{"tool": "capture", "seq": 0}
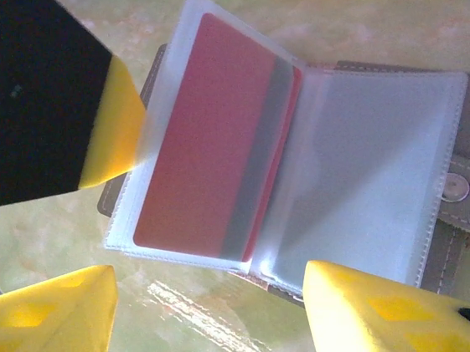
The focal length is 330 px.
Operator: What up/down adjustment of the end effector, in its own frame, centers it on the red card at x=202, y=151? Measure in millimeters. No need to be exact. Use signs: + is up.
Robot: 25
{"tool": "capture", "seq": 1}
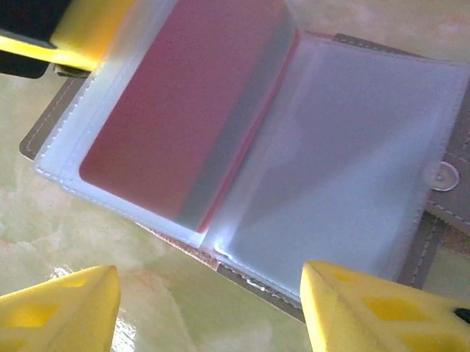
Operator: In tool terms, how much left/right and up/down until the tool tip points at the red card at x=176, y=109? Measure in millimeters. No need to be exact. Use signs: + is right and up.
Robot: [-9, 45]
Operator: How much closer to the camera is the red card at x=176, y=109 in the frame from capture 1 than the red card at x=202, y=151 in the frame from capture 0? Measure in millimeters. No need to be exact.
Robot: 23
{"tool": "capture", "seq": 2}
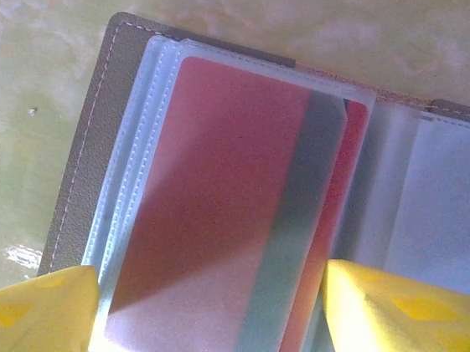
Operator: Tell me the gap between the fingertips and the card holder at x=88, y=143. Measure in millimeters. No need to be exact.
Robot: 56
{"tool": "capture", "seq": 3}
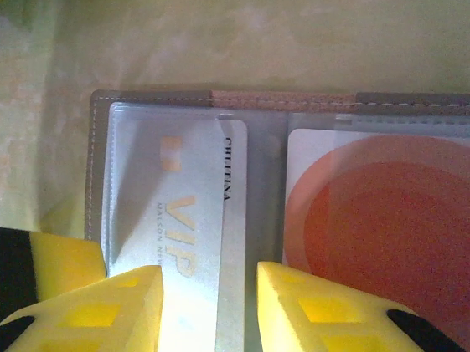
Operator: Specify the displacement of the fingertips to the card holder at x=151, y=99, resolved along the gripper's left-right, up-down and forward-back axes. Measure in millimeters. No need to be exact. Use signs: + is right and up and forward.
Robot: [-22, 38, 51]
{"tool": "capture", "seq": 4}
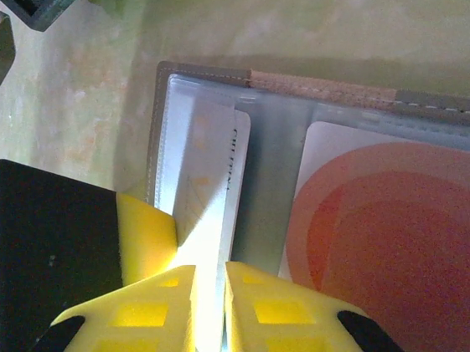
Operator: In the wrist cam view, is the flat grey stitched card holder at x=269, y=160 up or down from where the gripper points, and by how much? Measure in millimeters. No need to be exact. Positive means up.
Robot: 26
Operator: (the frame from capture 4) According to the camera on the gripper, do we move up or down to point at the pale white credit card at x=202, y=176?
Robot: up
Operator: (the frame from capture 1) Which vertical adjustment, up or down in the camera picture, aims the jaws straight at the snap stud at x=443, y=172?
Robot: up
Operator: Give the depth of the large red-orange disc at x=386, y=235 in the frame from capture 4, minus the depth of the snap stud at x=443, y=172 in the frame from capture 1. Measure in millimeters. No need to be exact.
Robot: -24
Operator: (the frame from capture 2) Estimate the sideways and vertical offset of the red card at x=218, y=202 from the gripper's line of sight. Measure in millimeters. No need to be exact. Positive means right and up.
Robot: [2, 21]
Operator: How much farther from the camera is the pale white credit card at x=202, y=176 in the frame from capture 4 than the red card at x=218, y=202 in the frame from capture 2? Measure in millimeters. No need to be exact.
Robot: 33
